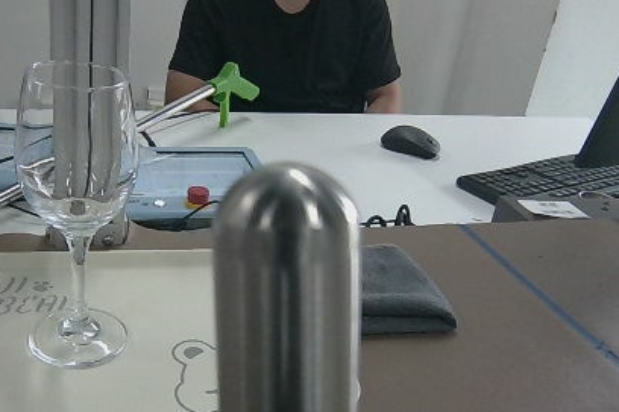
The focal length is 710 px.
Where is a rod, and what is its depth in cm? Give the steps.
Location: (285, 380)
Opposite edges: (219, 383), (358, 388)
Apparent size = sqrt((358 - 219)^2 + (388 - 383)^2) = 139 px
Real size: about 1.8 cm
Depth = focal length * real size / apparent size = 710 * 1.8 / 139 = 9.2 cm
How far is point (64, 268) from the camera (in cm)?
59.8
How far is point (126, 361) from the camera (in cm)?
49.8
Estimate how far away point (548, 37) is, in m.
2.136
